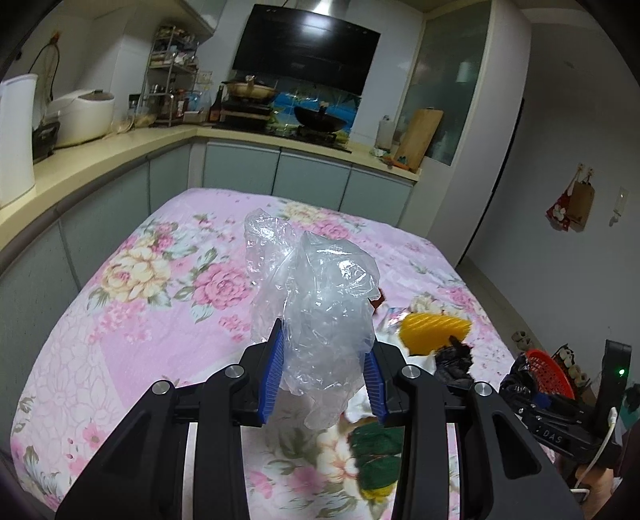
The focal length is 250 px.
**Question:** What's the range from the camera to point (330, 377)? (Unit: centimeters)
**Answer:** 10.3 centimeters.

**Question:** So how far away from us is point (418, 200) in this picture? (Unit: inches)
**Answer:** 47.8 inches.

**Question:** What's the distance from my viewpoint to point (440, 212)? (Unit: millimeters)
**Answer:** 1069 millimeters.

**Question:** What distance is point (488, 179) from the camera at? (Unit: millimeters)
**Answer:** 982 millimeters.

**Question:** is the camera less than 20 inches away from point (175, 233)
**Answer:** Yes.

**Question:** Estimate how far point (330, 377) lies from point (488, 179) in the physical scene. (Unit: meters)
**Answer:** 1.318 meters.

